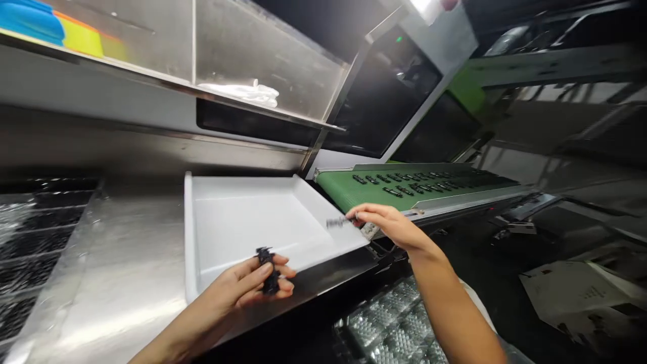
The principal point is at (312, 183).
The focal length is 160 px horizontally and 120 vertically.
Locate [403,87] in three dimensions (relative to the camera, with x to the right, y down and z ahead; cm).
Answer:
(53.9, -75.1, 94.3)

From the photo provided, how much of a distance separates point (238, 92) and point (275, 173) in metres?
0.412

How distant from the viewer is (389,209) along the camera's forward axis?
270 mm

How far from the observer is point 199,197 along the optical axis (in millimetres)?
498

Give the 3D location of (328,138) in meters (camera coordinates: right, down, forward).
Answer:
(0.119, -0.435, 1.189)

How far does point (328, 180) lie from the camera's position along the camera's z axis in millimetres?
601

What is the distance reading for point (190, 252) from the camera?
270mm

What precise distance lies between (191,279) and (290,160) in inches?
23.78

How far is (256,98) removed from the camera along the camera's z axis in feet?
1.448

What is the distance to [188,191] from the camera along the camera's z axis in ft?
1.378

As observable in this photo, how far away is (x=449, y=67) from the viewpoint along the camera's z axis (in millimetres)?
737

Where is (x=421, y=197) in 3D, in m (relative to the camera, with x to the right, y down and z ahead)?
(0.394, 0.069, 0.577)

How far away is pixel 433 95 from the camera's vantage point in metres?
0.871

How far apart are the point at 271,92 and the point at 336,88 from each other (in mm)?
282

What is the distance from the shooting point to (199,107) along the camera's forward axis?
1.548 feet

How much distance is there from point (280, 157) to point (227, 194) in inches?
11.65
